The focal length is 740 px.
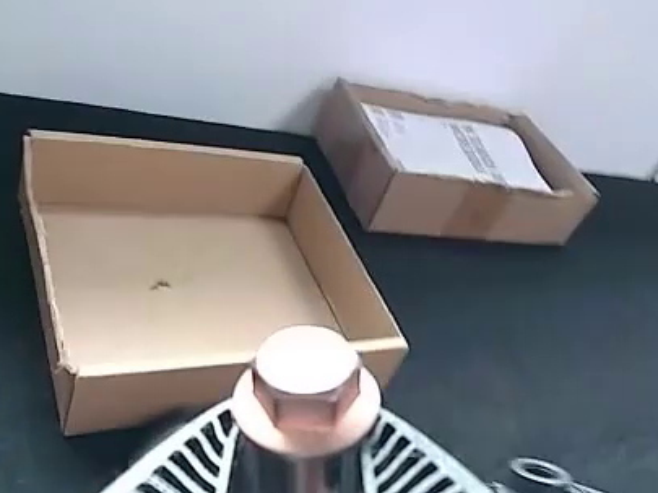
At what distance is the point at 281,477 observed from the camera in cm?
11.2

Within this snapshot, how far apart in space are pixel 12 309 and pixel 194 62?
9.11 inches

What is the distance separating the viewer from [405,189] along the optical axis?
0.494 meters

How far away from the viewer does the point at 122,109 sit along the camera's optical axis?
1.653 feet

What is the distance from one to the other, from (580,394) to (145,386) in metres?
0.288

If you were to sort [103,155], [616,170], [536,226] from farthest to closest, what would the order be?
1. [616,170]
2. [536,226]
3. [103,155]

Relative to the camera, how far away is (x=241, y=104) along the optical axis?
21.24 inches

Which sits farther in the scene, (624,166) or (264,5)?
(624,166)

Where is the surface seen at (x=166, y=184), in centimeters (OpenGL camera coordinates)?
(-9.2, 3.5, -42.7)

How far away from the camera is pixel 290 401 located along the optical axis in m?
0.109

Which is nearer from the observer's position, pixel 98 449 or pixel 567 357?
pixel 98 449

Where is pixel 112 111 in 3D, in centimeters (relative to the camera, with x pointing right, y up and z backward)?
(-14.1, 8.8, -49.7)

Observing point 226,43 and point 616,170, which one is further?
point 616,170

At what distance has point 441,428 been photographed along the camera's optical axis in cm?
38.7

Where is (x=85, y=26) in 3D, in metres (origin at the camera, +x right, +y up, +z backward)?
(-0.146, 0.131, -0.462)

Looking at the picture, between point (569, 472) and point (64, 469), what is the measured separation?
26.5 centimetres

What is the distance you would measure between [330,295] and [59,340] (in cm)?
16.6

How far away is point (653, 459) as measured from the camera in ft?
1.455

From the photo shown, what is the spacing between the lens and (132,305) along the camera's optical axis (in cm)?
36.2

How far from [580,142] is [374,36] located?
10.47 inches

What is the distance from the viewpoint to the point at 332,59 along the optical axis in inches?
21.36

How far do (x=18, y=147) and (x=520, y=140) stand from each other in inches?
16.28

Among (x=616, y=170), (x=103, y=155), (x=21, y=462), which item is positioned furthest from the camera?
(x=616, y=170)
